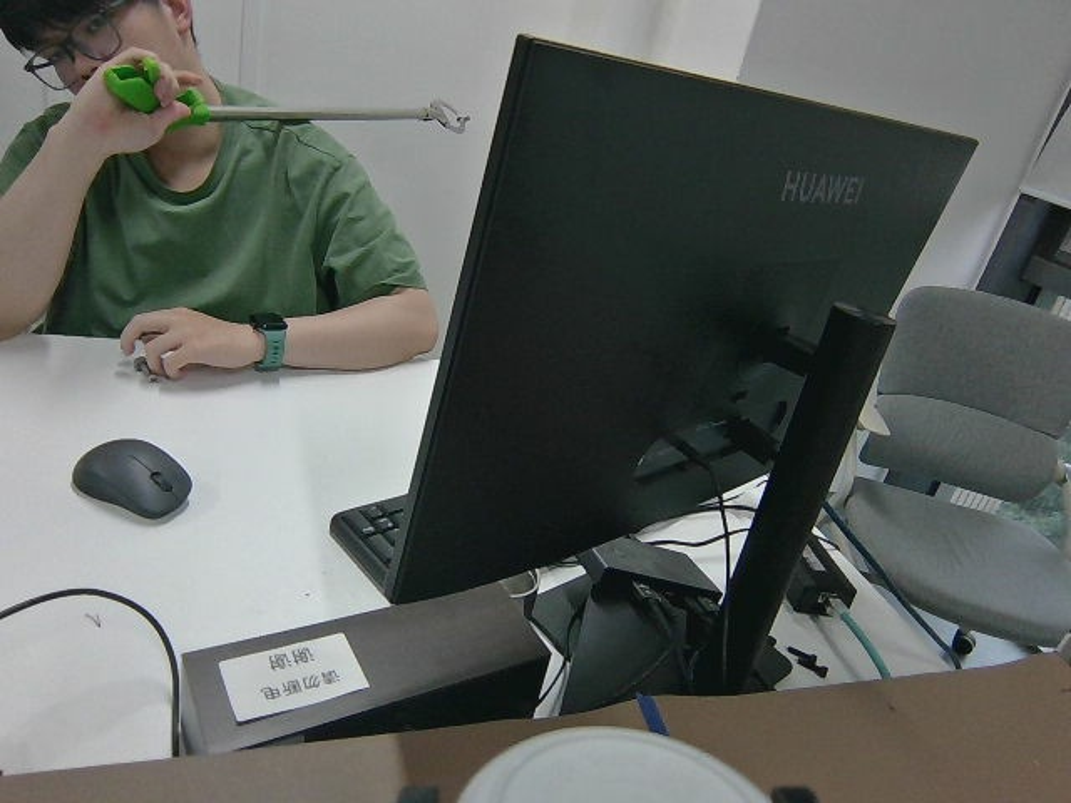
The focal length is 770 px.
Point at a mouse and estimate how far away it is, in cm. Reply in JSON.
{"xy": [128, 472], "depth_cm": 67.6}
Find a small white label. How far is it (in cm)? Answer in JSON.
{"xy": [307, 673], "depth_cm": 47.8}
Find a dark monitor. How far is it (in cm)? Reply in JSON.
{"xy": [675, 225], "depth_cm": 41.8}
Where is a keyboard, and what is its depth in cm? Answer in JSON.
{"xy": [365, 531], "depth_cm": 69.2}
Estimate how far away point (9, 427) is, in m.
0.743
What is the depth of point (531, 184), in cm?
34.2
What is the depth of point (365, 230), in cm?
102.1
